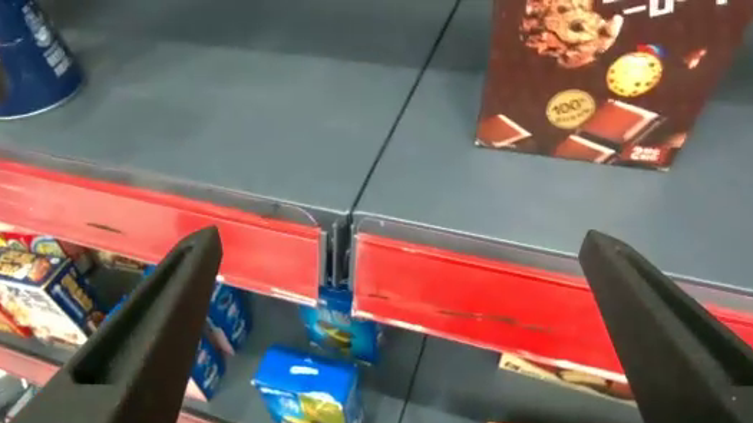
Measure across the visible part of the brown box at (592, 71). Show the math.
True span ≈ 8.4 cm
Edges: (491, 61), (715, 85)
Span in the image = √((715 - 491)² + (85 - 61)²) = 225 px
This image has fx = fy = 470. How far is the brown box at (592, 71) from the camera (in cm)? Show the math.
Distance from the camera = focal length · true span / span in the image = 470 · 8.4 / 225 = 17.5 cm
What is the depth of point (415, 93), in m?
0.264
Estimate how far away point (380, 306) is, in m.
0.213
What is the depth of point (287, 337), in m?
0.628
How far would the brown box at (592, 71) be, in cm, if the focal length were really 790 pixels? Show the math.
Distance from the camera = focal length · true span / span in the image = 790 · 8.4 / 225 = 29.5 cm
